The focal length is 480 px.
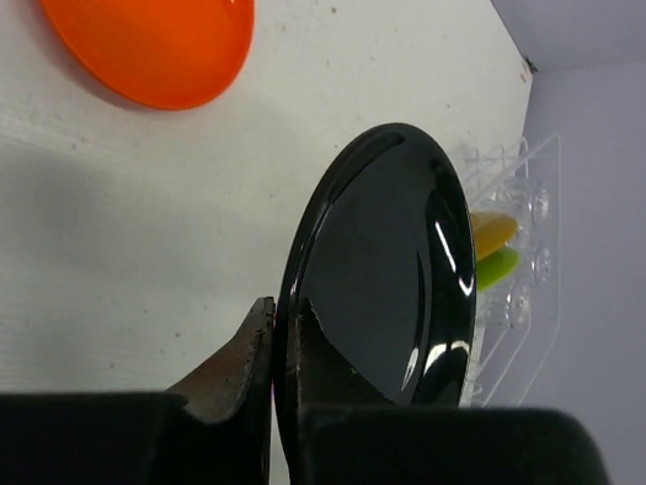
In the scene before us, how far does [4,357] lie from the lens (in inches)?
9.96

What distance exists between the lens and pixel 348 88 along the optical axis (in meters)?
0.465

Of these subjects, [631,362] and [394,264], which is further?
[631,362]

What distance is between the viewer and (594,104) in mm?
842

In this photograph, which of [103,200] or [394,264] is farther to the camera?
[103,200]

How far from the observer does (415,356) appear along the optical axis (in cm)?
22.1

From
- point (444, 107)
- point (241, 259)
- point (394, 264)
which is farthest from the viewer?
point (444, 107)

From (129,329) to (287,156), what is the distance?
7.45 inches

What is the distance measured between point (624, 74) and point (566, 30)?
15.0cm

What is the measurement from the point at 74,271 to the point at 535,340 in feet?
2.450

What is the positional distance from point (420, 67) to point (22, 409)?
23.12 inches

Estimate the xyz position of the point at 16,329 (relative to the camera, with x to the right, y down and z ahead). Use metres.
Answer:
(-0.169, 0.048, 0.257)

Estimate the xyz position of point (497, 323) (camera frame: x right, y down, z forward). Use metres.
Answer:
(0.206, 0.095, 0.569)

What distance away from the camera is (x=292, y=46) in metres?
0.401

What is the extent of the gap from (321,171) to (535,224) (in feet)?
1.051

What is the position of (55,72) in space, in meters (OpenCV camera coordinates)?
(-0.148, -0.094, 0.261)

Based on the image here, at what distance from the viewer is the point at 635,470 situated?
691mm

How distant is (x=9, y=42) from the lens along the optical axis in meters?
0.242

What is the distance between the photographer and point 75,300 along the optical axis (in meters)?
0.280

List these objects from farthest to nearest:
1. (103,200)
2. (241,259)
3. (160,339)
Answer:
(241,259) → (160,339) → (103,200)

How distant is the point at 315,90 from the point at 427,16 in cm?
22.8

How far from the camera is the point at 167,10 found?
0.301 metres

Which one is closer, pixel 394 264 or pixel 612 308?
pixel 394 264
